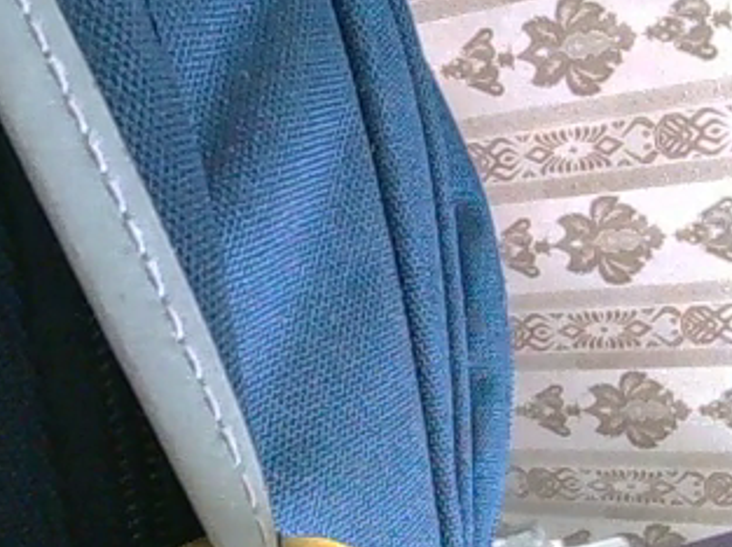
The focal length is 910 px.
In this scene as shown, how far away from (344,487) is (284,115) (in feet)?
0.161

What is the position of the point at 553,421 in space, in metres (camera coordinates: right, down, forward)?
(0.147, 0.118, 0.754)

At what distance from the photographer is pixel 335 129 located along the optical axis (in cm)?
12.9

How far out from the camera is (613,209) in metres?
0.662

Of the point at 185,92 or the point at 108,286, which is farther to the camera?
the point at 185,92

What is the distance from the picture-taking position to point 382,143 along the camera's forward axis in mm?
137

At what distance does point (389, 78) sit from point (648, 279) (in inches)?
22.50

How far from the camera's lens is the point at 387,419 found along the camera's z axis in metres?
0.127

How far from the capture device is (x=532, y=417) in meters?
0.758

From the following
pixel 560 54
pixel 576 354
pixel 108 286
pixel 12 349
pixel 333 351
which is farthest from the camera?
pixel 576 354

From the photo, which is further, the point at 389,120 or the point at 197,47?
the point at 389,120

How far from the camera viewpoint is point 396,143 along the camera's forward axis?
13.8 centimetres

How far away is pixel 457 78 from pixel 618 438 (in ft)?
1.013

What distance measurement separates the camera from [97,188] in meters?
0.075

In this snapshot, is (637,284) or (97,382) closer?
(97,382)

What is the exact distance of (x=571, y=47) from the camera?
0.622 m

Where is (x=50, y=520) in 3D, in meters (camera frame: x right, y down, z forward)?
(-0.034, 0.027, 0.095)

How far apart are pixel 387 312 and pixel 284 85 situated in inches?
1.38

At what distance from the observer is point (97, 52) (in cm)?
8.7

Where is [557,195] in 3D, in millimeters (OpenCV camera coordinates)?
(134, -56, 670)

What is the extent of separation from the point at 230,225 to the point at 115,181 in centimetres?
3.3

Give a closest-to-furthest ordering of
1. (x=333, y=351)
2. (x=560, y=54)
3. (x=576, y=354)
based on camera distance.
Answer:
(x=333, y=351) < (x=560, y=54) < (x=576, y=354)
